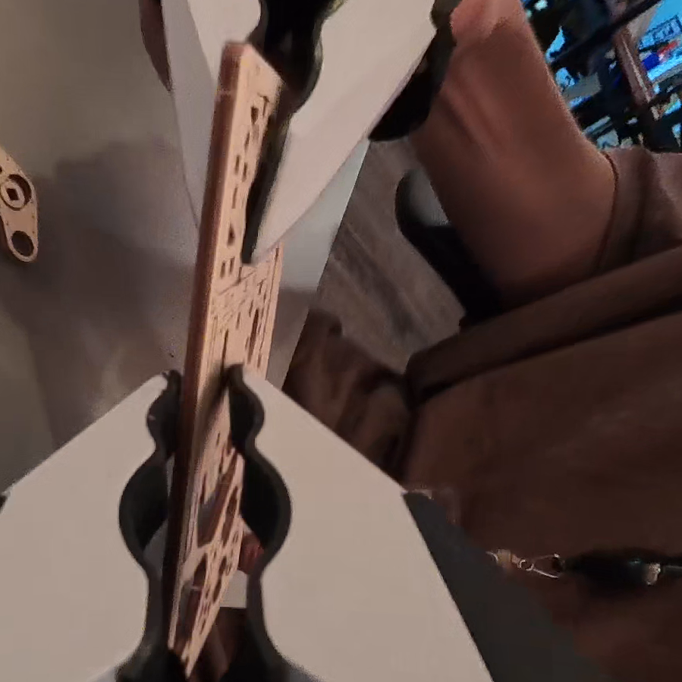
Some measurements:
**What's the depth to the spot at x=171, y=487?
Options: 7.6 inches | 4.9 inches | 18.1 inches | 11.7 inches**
4.9 inches

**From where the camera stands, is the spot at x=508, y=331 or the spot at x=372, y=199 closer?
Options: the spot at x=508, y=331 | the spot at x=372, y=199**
the spot at x=508, y=331

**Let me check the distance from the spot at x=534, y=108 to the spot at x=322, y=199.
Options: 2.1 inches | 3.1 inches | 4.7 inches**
4.7 inches

